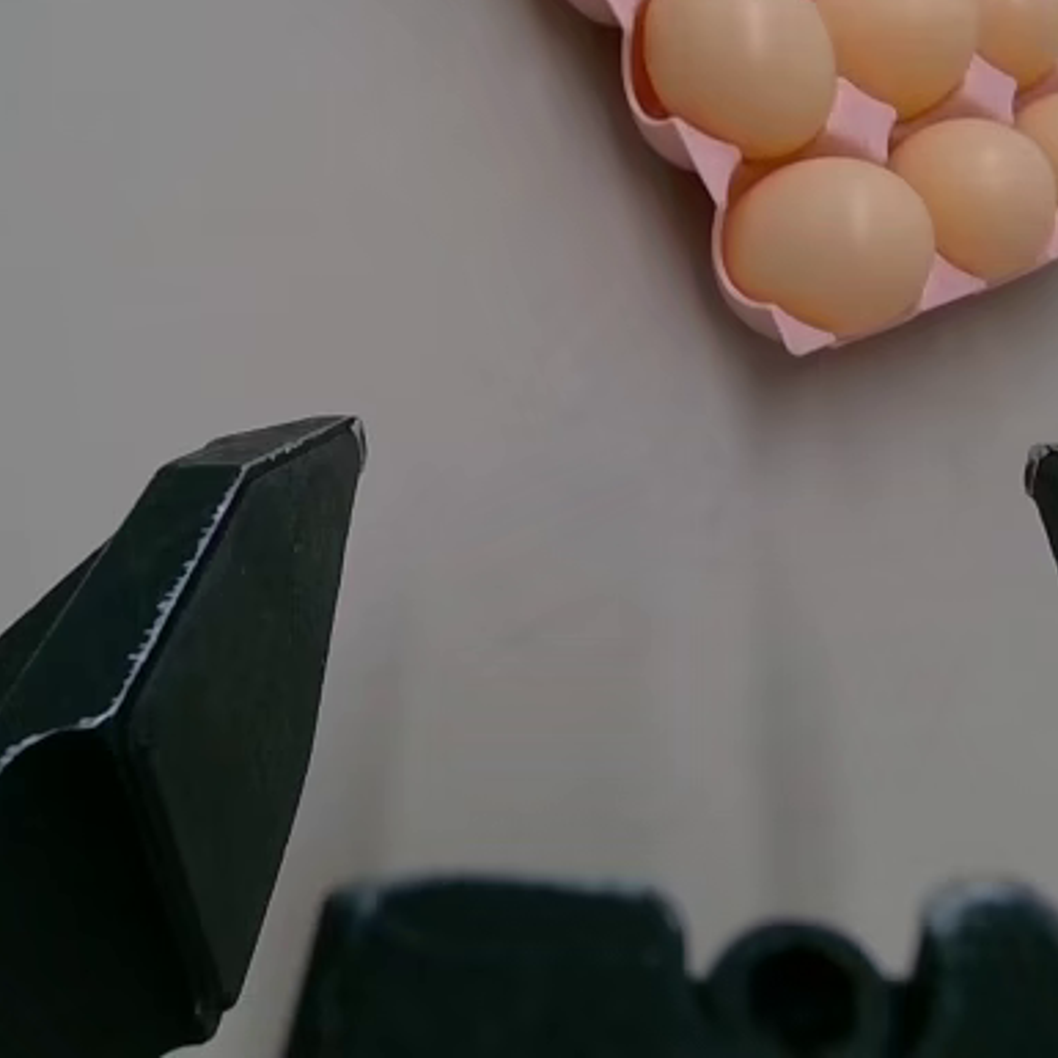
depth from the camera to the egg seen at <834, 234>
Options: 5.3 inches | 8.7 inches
8.7 inches
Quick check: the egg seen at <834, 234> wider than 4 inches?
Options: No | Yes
No
